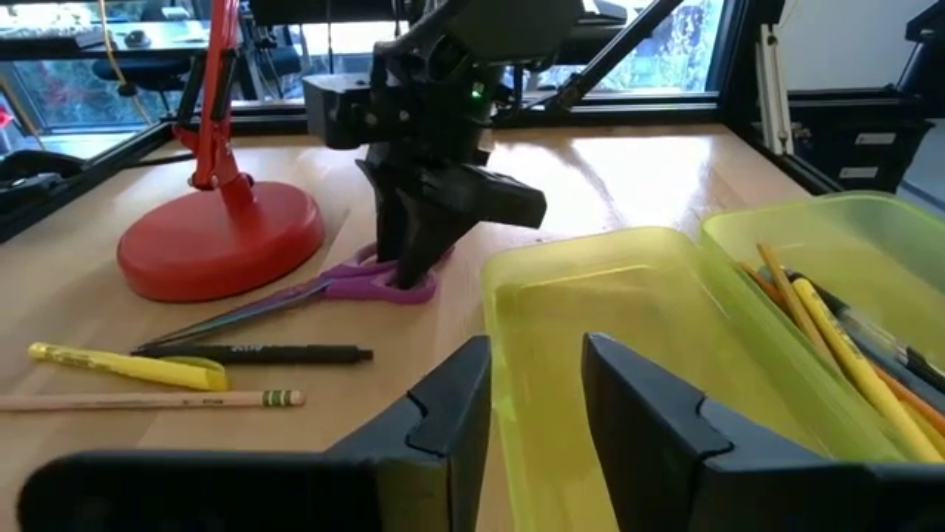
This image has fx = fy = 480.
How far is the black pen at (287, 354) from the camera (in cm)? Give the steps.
Actual size ≈ 14.2 cm
Endpoints: (136, 354), (372, 354)
Size in the image = 372 - 136 = 236 px
Distance from the camera = focal length · actual size / size in the image = 480 · 14.2 / 236 = 28.9 cm
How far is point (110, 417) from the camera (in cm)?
24.7
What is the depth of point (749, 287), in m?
0.268
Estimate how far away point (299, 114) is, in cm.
63.6
